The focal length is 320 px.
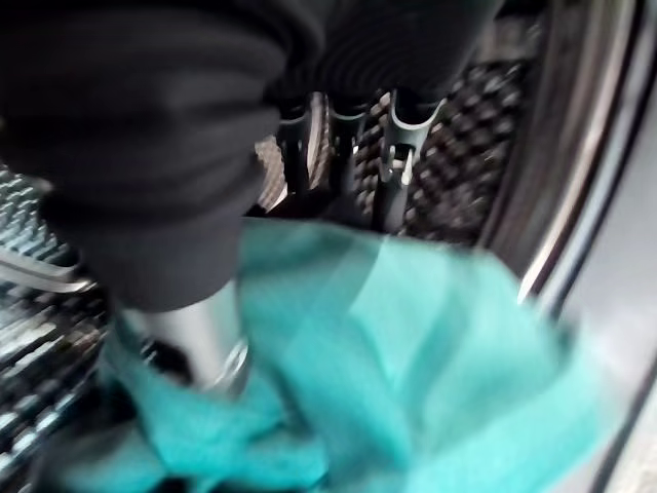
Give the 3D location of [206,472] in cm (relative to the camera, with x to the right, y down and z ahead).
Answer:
(-2.5, 5.0, 7.6)

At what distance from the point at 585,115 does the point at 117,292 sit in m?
0.221

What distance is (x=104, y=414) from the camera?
3.47 inches

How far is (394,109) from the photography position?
116 mm

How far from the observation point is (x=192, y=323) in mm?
65

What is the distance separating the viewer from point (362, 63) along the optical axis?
0.072 metres

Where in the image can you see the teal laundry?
[411,348]

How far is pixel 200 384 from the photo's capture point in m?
0.073

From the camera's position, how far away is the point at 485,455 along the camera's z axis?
3.61 inches

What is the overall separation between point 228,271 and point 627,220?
0.633 feet

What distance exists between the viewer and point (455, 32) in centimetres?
6.8

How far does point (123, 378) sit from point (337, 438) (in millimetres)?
55

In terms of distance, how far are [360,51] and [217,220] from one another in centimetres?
4.6

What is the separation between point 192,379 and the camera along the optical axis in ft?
0.237

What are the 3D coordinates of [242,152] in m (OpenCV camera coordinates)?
(-0.014, -0.022, 0.064)

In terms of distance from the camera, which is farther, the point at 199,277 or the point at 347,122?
the point at 347,122

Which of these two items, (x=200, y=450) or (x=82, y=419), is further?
(x=82, y=419)

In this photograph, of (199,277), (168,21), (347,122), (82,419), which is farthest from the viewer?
(347,122)
